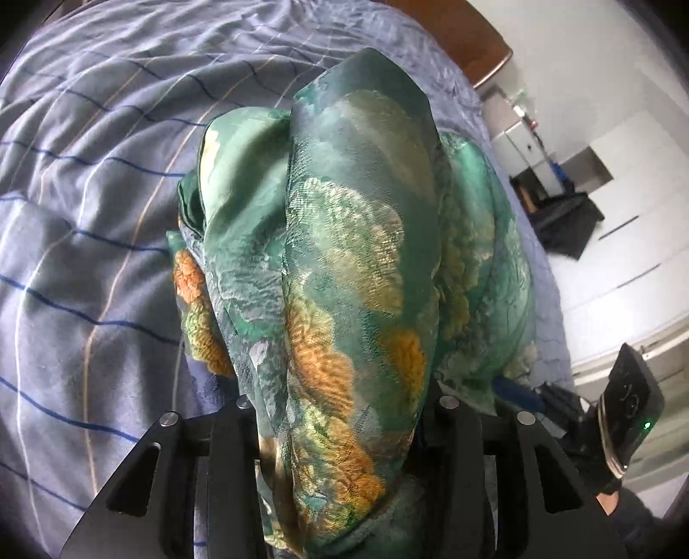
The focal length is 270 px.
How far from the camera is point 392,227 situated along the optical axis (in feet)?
0.199

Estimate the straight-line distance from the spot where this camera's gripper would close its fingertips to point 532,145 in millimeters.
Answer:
1963

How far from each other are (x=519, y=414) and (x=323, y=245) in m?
0.079

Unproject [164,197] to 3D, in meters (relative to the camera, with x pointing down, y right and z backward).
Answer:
(-0.052, -0.104, -0.124)

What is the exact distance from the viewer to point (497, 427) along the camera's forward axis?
0.217ft

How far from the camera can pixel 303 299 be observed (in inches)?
2.41

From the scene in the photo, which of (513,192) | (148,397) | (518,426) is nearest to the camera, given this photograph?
(518,426)

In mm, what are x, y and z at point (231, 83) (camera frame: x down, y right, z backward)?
(-185, -102, -175)

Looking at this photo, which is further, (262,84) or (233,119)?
(262,84)

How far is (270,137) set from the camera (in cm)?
9.3

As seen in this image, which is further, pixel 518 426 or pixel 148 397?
pixel 148 397

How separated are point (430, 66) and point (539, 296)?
111.8 cm

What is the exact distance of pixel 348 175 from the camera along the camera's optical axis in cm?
6.1

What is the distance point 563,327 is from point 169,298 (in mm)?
808

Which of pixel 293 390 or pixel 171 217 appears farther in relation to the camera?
pixel 171 217

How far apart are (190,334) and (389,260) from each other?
0.098 meters

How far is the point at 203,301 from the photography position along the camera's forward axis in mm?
112

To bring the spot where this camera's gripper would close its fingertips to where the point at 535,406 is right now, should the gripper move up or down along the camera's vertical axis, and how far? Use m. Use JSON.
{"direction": "down", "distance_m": 0.066}

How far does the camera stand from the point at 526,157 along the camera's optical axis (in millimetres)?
1367

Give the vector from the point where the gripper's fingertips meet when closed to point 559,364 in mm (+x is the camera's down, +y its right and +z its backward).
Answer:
(155, 522, -332)

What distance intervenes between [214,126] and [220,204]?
1.74 inches

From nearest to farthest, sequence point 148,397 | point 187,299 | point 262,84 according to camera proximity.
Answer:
point 148,397 → point 187,299 → point 262,84

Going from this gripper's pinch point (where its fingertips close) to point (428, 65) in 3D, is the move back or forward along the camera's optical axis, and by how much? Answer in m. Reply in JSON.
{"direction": "forward", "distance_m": 0.738}

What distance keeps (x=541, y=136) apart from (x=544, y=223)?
94.3cm

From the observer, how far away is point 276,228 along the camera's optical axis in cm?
9.1

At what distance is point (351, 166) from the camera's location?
0.201 feet

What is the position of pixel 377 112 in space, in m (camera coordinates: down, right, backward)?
(-0.048, 0.010, -0.062)
